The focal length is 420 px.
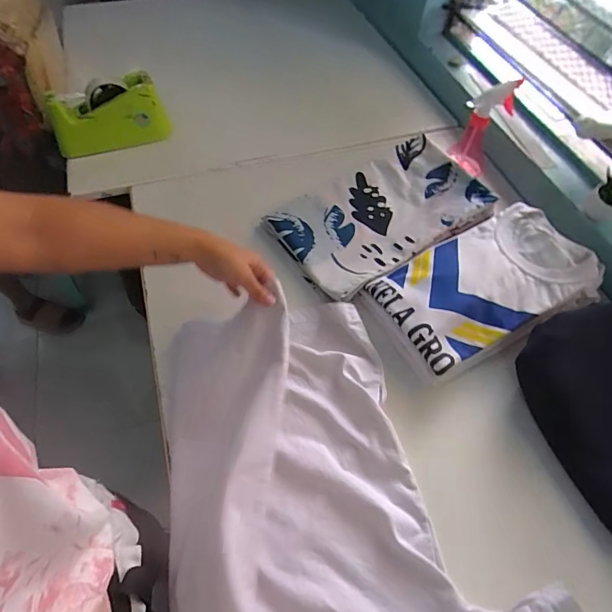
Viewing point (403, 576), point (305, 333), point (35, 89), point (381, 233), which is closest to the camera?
point (403, 576)

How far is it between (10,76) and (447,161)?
0.833m

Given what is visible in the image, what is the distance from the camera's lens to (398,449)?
0.506 meters

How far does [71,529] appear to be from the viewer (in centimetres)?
24.6

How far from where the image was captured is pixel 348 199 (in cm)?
72.7

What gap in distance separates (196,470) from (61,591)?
218 millimetres

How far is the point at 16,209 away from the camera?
328 millimetres

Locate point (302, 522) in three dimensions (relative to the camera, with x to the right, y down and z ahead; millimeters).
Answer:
(-4, 245, 474)

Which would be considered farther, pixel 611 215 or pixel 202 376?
pixel 611 215

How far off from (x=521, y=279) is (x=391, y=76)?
75.6 cm

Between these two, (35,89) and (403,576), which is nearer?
(403,576)

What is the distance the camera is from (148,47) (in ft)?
3.508

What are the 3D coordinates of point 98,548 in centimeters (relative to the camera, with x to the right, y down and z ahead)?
(-14.3, 16.7, 28.7)

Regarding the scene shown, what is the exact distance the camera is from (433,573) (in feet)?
1.450

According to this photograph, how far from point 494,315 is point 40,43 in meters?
0.931

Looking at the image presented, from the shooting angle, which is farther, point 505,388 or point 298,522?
point 505,388

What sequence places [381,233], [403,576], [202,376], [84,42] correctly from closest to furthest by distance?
[403,576] → [202,376] → [381,233] → [84,42]

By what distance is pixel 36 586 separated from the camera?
23.7 cm

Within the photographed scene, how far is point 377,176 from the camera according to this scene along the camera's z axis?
762 mm

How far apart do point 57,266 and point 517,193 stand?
783 millimetres

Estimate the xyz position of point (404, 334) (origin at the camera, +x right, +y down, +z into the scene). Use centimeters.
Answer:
(13.3, 3.8, 56.8)

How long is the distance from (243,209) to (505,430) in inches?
23.34

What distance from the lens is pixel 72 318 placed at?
133.8 centimetres
